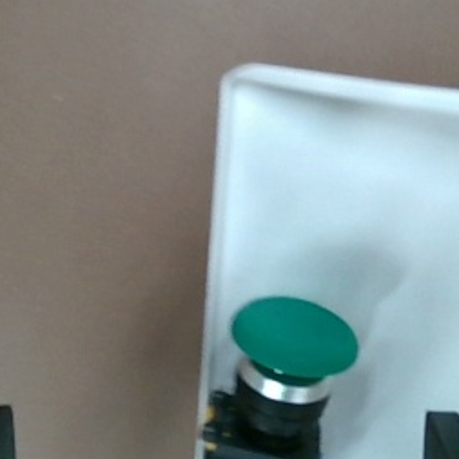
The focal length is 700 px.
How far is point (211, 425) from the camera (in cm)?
21.2
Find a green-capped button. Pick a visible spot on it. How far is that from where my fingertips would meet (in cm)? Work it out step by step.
Where the fingertips would meet: at (225, 428), depth ≈ 16.4 cm
Green-capped button: at (289, 334), depth ≈ 20.7 cm
Ahead = object depth - fingertip depth = 20.7 - 16.4 = 4.3 cm
Right of the fingertips ≈ 1.6 cm
Down from the fingertips ≈ -1.2 cm
Distance = √(ahead² + right² + down²) = √(4.3² + 1.6² + (-1.2)²) = 4.7 cm
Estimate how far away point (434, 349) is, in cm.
22.2
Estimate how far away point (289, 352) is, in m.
0.202
